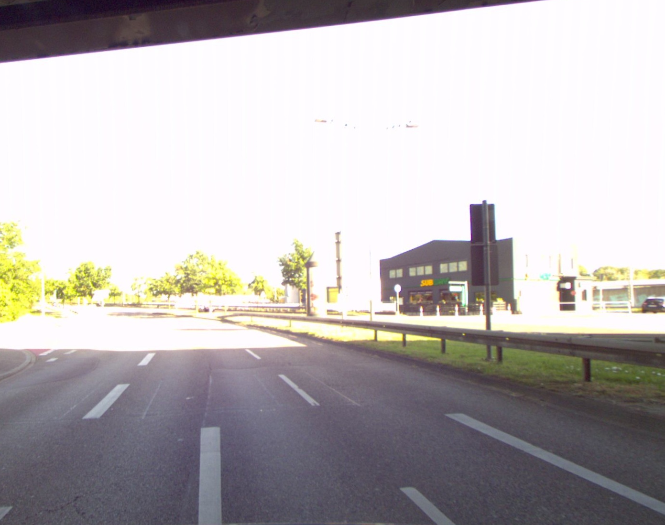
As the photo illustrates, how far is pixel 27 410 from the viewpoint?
21.1 ft

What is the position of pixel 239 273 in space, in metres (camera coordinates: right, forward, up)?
(-11.39, 51.20, -1.25)

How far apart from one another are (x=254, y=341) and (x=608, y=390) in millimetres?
13764

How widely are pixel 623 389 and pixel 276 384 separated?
5.66 meters

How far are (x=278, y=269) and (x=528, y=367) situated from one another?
4791 centimetres

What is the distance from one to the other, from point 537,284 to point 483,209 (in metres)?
40.8

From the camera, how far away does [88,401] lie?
23.2ft

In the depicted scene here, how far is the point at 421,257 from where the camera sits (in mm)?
55051

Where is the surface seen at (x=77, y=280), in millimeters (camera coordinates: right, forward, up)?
(-32593, 49997, -1984)

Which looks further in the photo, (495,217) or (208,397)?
(495,217)

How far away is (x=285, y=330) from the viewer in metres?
24.0

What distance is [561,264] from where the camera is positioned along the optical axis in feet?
166

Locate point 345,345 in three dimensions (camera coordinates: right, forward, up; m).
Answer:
(0.31, 15.24, -2.88)

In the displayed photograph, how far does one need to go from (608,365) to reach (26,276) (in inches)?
2192

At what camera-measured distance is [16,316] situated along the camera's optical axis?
41.6 metres

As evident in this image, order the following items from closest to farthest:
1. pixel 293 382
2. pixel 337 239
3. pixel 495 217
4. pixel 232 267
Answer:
pixel 293 382 < pixel 495 217 < pixel 337 239 < pixel 232 267

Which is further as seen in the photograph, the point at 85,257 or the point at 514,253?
the point at 85,257

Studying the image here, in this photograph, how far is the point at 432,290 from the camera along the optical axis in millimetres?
59721

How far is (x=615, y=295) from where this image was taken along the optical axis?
8875cm

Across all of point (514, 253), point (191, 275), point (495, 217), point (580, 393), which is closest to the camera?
point (580, 393)

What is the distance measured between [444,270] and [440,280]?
123 cm

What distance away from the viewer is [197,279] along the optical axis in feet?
196

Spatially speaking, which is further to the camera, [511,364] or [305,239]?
[305,239]
